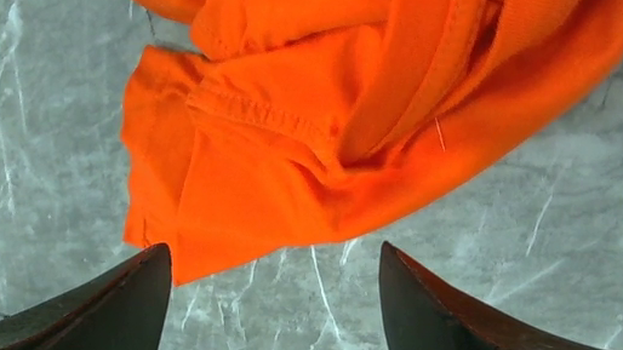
Q: If I wanted my jaws lined up with the orange cloth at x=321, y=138, how far would I slide sideways (m)?
A: 0.019 meters to the right
Q: How far forward must the end effector still travel before its fingertips come level with the orange cloth (m)?
A: Approx. 0.077 meters
